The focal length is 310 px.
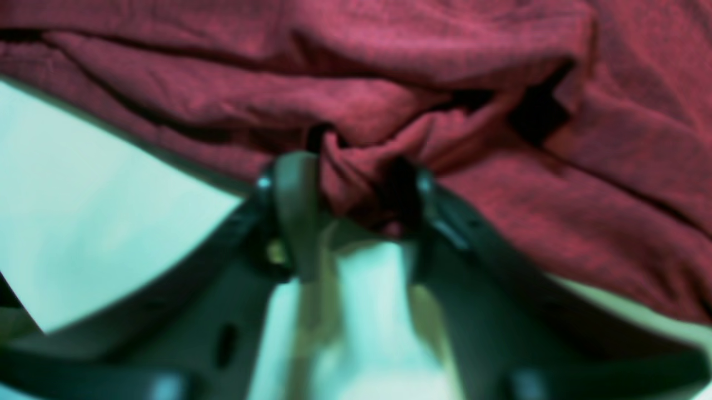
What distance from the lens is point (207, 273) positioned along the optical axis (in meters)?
0.065

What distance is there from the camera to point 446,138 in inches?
4.43

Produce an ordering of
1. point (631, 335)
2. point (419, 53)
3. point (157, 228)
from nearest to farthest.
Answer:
point (631, 335) → point (419, 53) → point (157, 228)

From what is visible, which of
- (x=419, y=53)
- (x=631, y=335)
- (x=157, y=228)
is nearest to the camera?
(x=631, y=335)

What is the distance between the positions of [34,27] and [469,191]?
218 millimetres

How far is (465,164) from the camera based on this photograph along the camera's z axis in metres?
0.120

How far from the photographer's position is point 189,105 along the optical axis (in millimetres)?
125

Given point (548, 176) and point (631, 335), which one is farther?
point (548, 176)

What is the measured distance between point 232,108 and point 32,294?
0.452ft

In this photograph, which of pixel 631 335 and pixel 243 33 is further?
pixel 243 33

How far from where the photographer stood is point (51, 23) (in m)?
0.144

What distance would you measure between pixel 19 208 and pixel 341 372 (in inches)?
7.09

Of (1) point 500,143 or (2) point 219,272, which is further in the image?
(1) point 500,143

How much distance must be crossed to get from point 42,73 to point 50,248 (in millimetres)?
85

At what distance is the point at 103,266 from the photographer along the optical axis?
0.474 ft

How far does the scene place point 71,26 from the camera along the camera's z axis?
0.142 m

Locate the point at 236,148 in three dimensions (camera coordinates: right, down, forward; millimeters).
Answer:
(-50, -22, 128)

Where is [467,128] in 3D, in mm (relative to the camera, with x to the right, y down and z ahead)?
(41, -27, 113)

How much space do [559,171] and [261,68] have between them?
127mm

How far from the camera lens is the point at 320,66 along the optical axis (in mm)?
121

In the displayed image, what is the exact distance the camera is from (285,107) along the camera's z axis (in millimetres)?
114

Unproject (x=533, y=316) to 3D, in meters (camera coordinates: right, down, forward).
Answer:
(0.031, 0.020, 0.053)

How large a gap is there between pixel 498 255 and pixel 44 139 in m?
0.220
